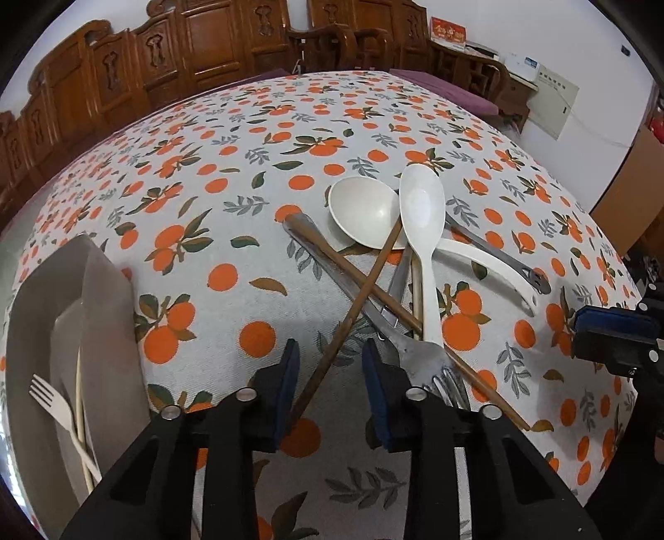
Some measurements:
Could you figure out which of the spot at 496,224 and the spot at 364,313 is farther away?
the spot at 496,224
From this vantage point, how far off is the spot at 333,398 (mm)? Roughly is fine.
~120mm
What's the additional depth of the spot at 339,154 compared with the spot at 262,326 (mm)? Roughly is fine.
~92mm
